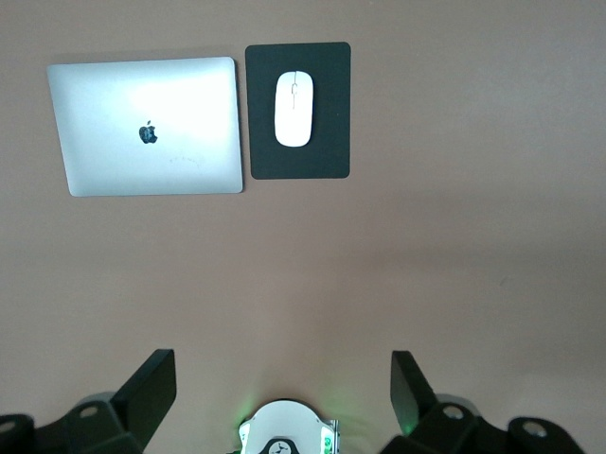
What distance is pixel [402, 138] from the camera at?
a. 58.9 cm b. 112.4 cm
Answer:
a
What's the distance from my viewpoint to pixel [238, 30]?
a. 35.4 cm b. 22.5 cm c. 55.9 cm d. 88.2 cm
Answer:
c
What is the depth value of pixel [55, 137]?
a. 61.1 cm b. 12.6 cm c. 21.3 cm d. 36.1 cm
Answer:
a
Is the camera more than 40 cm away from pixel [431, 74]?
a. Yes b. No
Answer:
a
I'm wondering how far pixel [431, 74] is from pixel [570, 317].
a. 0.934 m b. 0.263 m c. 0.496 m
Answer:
c
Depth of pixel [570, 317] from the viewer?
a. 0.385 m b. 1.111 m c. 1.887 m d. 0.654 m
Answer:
d
